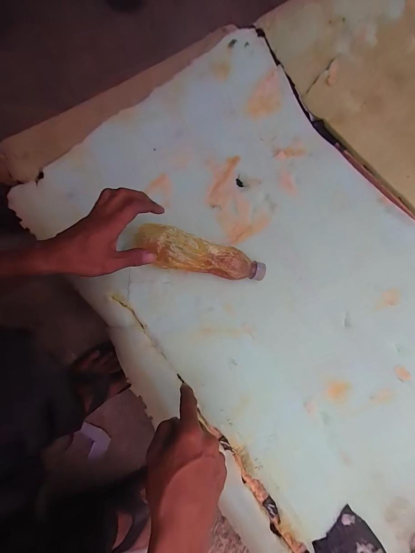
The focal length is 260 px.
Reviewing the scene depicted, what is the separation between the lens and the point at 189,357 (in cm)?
43.2

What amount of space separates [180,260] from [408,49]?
31.17 inches

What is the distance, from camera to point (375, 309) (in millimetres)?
458

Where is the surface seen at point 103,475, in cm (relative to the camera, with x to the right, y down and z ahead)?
(-21.0, 40.0, 51.4)

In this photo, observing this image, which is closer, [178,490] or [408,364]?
[178,490]

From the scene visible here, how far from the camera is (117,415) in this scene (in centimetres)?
53.9

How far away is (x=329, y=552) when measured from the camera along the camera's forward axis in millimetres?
366

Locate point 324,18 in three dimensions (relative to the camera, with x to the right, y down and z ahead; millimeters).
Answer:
(285, -627, 621)

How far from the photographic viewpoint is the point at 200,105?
1.654 ft

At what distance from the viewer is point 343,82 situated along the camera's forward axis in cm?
59.2

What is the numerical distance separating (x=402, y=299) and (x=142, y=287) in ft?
1.528

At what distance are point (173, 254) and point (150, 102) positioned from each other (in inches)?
12.11

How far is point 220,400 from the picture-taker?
1.361 ft

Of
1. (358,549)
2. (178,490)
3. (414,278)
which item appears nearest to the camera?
(178,490)

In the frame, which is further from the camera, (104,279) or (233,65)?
(233,65)

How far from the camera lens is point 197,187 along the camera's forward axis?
50.0cm

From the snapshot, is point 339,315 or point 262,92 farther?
point 262,92

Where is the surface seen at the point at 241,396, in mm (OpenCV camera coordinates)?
(55, 195, 415)

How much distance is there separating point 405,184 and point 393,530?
615mm

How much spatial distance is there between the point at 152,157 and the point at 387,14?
709 millimetres

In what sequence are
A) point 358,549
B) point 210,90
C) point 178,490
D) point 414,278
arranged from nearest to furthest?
point 178,490
point 358,549
point 414,278
point 210,90

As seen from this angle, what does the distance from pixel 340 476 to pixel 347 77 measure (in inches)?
31.84

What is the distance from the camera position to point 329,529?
0.371 metres
